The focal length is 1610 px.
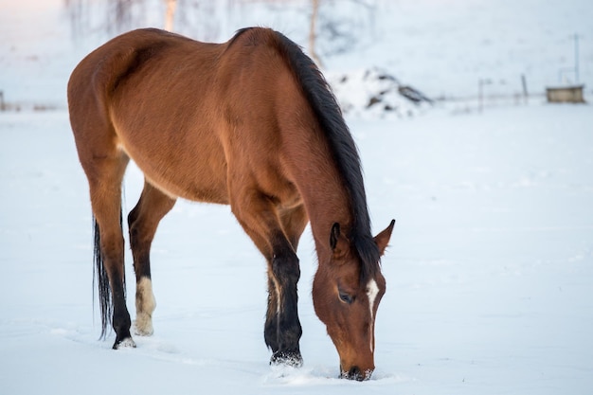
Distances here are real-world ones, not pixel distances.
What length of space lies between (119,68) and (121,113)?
51 cm

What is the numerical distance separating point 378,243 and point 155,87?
3695mm

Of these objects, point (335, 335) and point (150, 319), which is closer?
point (335, 335)

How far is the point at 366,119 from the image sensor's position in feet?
185

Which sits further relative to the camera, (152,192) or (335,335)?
(152,192)

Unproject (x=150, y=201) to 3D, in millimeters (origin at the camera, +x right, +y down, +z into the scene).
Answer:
(-1132, 29, 12437)

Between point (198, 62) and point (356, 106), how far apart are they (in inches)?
1872

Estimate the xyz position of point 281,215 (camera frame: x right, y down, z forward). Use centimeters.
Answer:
(-9, 11, 1015)

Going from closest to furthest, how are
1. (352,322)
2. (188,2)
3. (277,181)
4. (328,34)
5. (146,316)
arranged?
(352,322) → (277,181) → (146,316) → (188,2) → (328,34)

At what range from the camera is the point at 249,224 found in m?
9.39

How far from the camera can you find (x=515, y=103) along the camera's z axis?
6081 centimetres

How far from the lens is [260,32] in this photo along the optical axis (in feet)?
34.8

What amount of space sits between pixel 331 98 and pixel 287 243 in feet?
2.87

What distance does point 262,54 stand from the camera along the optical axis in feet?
33.4

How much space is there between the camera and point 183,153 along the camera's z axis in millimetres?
10898

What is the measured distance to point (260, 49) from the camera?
10.2 m

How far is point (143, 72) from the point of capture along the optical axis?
39.2 feet

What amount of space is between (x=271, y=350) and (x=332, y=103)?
1756 millimetres

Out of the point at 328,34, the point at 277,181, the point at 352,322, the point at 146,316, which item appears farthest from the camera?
the point at 328,34

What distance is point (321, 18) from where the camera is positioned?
62812mm

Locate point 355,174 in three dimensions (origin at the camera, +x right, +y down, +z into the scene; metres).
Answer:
(0.31, -0.12, 8.41)

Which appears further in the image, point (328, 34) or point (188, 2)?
point (328, 34)

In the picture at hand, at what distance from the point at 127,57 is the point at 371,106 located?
46.5 m
